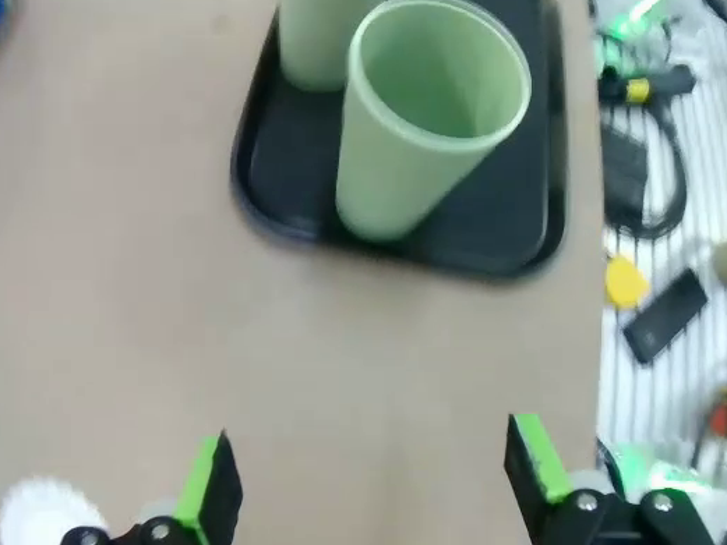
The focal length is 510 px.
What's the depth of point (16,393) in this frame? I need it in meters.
0.284m
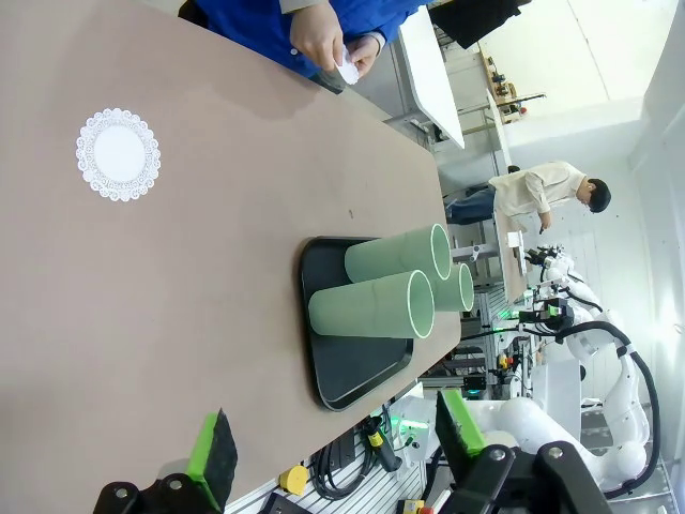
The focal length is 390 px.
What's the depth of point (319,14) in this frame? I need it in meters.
0.484m
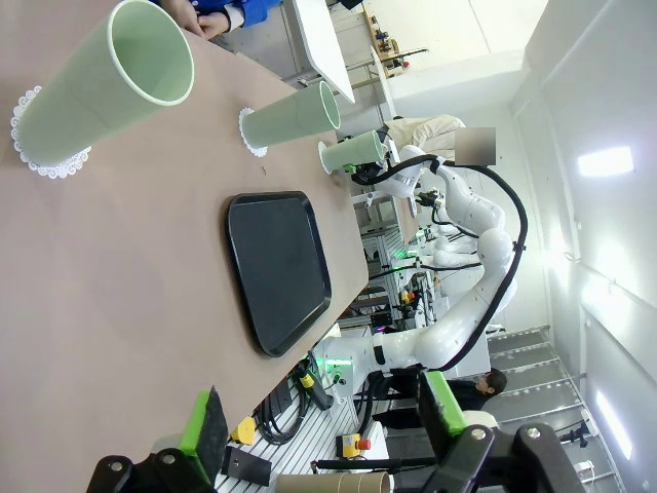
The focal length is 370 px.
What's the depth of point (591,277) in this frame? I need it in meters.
2.803m
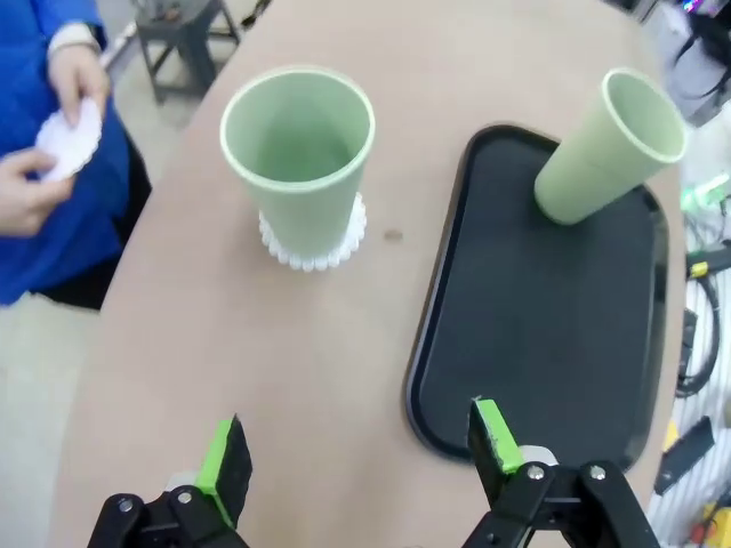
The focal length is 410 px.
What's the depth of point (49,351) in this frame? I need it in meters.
1.124m
